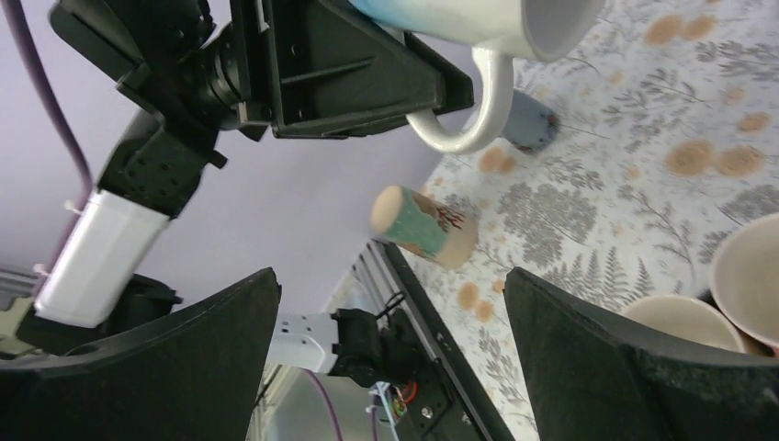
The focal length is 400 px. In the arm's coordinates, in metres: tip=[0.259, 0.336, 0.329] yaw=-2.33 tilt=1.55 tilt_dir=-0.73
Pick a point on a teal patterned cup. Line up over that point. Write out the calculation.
Teal patterned cup: at (428, 227)
Where the gripper would land: (723, 403)
Gap right in the picture ≈ -0.213 m
Gap up in the picture ≈ 0.254 m
Picture right, in the arm's axes = (cos(yaw), sin(yaw)) = (cos(-2.33), sin(-2.33)) = (-0.688, -0.725)
Picture up, in the arm's axes = (-sin(yaw), cos(yaw)) = (0.725, -0.688)
Move = gap right × picture right + gap up × picture up = -0.213 × (-0.688, -0.725) + 0.254 × (0.725, -0.688) = (0.331, -0.020) m
New position = tip + move = (0.259, 0.336) + (0.331, -0.020) = (0.590, 0.316) m
Distance to move = √(0.331² + (-0.020)²) = 0.332 m
Lined up before the move (within 0.02 m)? 0.332 ≥ 0.02, so no
